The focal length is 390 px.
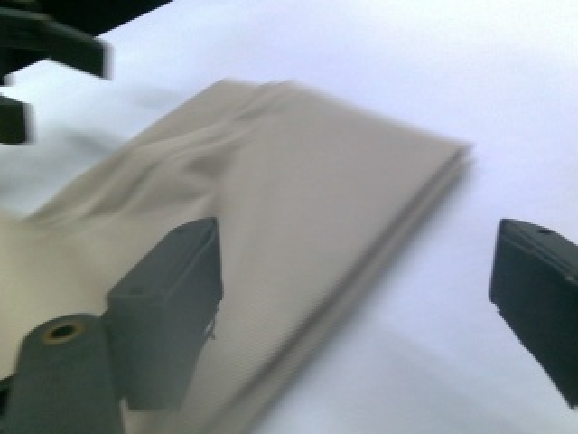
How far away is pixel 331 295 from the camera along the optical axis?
0.558 feet

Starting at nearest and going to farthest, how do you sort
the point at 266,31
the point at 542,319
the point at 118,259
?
the point at 542,319, the point at 118,259, the point at 266,31

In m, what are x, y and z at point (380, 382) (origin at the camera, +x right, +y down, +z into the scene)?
(0.034, 0.061, 0.142)

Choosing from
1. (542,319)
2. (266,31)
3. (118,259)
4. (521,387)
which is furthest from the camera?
(266,31)

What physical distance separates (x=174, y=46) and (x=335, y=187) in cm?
30.1

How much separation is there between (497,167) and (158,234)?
0.18 meters

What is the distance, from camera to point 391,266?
174 millimetres

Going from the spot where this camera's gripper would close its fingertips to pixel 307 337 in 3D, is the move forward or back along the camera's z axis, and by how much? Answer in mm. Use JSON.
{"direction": "forward", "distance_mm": 51}

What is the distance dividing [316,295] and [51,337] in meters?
0.12

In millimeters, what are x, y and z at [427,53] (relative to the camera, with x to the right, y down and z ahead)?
(107, -127, 295)

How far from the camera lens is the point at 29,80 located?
1.443 feet

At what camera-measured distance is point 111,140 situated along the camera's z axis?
0.31 meters

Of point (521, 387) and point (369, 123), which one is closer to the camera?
point (521, 387)

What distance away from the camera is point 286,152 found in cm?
23.5

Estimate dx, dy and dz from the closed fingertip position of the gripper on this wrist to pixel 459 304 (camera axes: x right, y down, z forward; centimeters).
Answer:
(5.1, 2.9, 4.3)

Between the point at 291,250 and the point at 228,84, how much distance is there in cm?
16.3

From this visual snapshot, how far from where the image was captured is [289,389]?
149 millimetres

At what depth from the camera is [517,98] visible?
234mm

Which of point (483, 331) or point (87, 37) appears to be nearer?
point (483, 331)

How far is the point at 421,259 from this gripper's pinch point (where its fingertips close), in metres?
0.08

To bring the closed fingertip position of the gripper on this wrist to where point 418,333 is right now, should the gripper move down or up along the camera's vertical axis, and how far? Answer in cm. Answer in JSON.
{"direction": "down", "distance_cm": 4.0}

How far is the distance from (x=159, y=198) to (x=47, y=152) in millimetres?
149

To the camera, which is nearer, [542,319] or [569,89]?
[542,319]

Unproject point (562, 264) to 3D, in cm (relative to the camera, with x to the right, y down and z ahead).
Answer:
(5.2, 0.9, 7.0)

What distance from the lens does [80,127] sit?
13.34 inches

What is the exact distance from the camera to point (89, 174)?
0.879 ft

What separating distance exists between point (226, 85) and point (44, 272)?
0.561 ft
